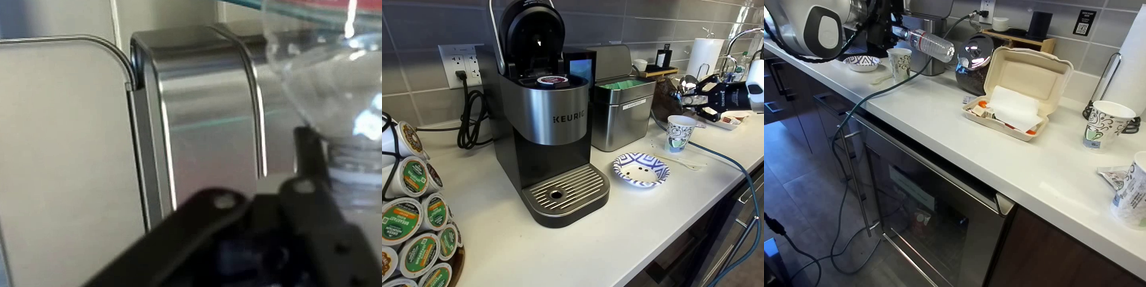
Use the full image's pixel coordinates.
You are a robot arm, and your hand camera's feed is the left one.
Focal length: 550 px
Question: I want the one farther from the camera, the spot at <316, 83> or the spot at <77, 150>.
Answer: The spot at <77, 150>

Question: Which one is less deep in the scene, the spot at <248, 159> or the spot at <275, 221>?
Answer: The spot at <275, 221>

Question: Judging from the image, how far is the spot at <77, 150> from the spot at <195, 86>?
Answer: 13.4 cm

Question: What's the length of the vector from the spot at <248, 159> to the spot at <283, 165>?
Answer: 2.0 cm

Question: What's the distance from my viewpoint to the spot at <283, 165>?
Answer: 27.6 cm

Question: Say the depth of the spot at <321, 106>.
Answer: 14.9 cm

